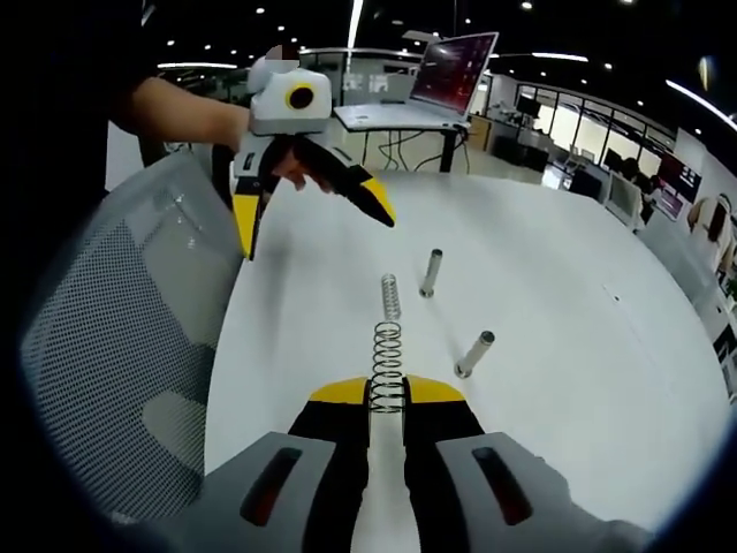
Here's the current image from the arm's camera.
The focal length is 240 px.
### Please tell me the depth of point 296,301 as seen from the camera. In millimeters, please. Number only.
250

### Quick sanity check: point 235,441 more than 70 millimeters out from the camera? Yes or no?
yes

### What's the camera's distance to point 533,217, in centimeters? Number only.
46.6

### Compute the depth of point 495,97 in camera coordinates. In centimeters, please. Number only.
432.5

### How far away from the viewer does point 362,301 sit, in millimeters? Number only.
257

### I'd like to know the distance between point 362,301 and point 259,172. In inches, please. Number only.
6.4

